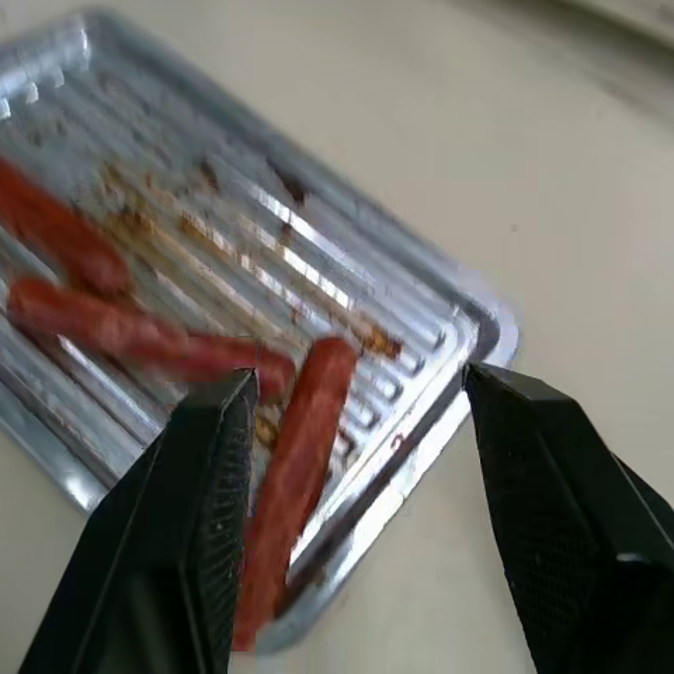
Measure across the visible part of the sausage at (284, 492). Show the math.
Physical span ≈ 1.8 cm
Endpoints: (260, 485), (316, 503)
Span in pixels = √((316 - 260)² + (503 - 485)²) = 59 px
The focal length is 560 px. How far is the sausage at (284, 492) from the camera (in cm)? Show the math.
Distance from the camera = focal length × physical span / span in pixels = 560 × 1.8 / 59 = 17.1 cm
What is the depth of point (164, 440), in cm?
7.2
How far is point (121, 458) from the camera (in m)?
0.172
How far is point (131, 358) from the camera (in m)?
0.179
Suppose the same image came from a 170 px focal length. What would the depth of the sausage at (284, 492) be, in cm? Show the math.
Distance from the camera = focal length × physical span / span in pixels = 170 × 1.8 / 59 = 5.2 cm
